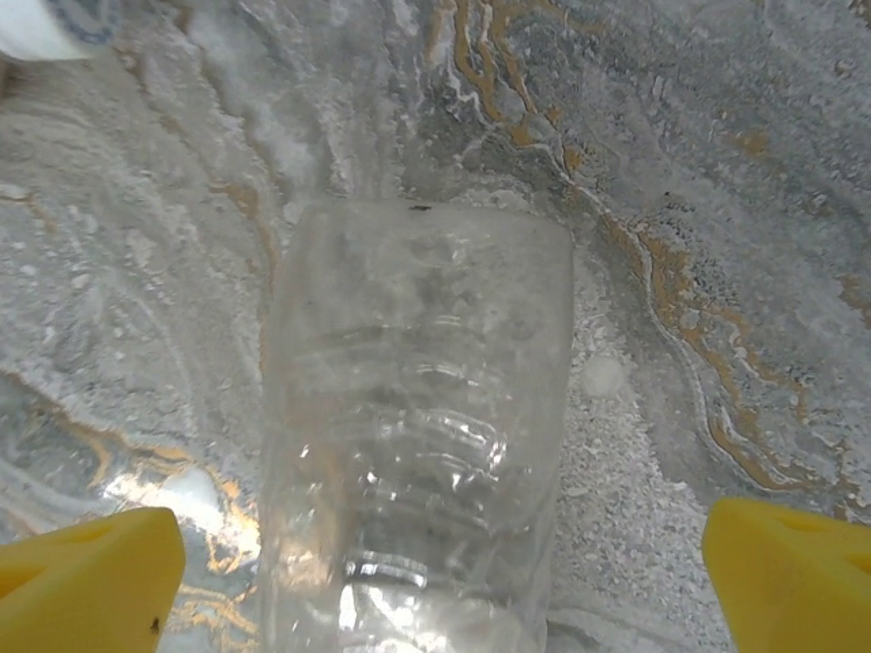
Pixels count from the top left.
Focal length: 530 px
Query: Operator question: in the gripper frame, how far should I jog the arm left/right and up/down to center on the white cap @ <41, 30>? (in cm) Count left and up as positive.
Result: [8.2, 8.1]
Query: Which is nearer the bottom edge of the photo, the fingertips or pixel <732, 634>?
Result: Pixel <732, 634>.
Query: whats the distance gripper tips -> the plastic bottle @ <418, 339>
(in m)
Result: 0.066
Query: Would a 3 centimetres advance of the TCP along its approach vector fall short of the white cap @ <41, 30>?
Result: Yep.
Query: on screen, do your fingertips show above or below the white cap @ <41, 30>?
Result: Below.
